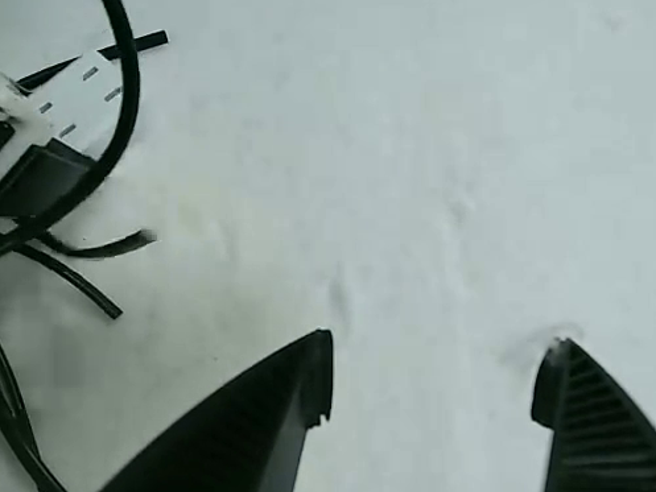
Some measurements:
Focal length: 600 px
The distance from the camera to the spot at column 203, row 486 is 9 centimetres.
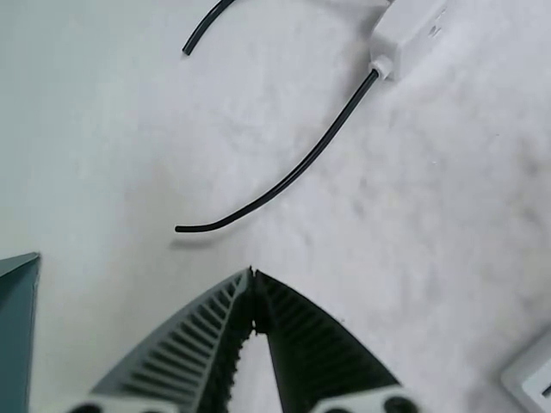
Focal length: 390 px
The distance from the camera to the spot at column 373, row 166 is 17 centimetres.
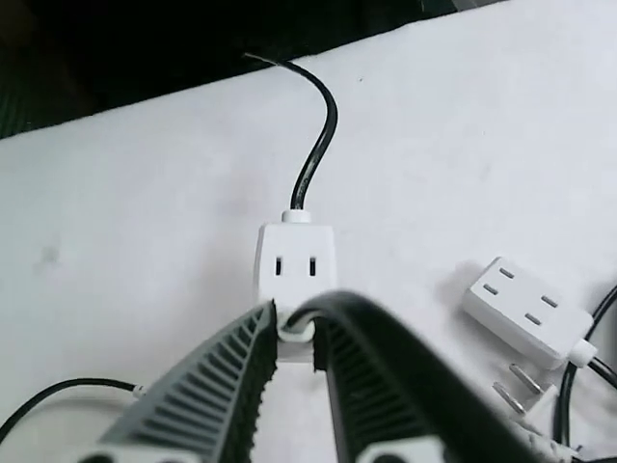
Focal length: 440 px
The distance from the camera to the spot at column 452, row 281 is 23 centimetres.
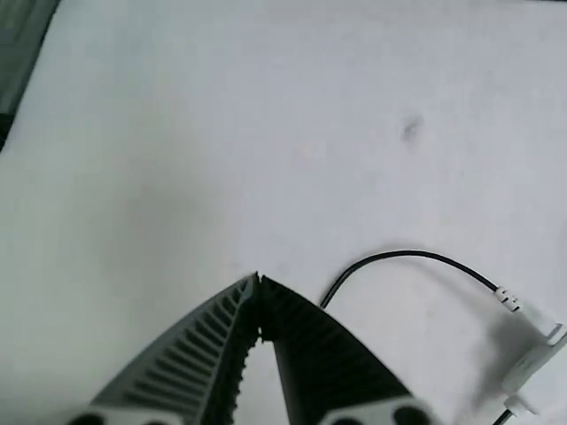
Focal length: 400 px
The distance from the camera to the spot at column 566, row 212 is 24 centimetres.
